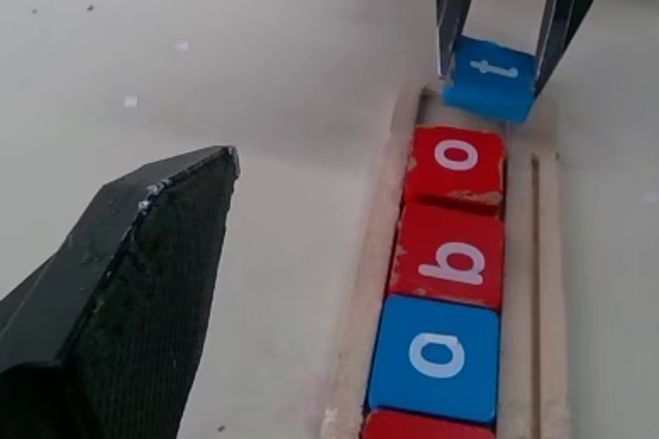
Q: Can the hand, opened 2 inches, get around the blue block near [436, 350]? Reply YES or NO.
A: YES.
